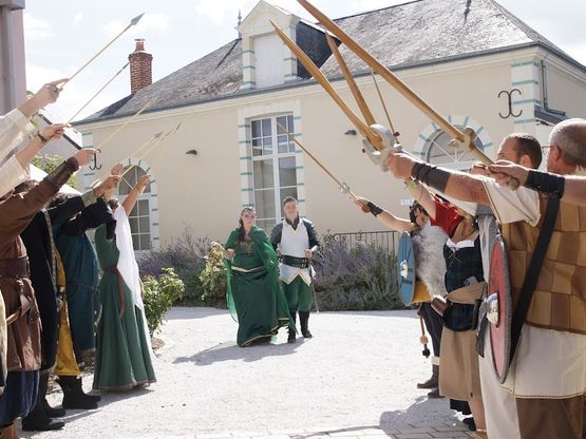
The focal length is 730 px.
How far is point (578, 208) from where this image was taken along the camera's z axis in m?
2.92

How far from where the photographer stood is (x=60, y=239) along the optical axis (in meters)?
5.73

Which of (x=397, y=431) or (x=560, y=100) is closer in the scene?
(x=397, y=431)

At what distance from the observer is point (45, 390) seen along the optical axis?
553 cm

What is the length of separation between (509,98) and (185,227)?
8.31 m

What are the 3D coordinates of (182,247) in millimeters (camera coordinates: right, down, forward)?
(-2542, 641, 16705)

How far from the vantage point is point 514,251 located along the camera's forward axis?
118 inches

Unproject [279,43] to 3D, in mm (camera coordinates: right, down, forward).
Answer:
(-323, -4123, 17126)

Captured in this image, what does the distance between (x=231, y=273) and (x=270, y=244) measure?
0.61 m

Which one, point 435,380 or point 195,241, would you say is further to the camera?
point 195,241

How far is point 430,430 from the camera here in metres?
5.02

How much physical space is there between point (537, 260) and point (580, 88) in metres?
15.3

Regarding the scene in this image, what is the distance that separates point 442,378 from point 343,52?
1310cm

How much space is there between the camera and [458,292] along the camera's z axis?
4444 millimetres

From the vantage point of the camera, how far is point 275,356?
8018 mm

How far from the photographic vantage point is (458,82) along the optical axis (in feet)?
47.4

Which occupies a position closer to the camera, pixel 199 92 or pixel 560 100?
pixel 560 100

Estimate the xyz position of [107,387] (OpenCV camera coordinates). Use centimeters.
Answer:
(-158, 143, 618)

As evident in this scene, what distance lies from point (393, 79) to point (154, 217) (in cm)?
1601

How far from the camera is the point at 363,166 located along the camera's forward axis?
607 inches

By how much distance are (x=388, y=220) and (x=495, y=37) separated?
33.5 feet

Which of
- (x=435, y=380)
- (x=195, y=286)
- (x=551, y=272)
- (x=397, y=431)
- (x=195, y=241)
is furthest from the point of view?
(x=195, y=241)

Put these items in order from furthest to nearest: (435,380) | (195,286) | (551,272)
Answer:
1. (195,286)
2. (435,380)
3. (551,272)
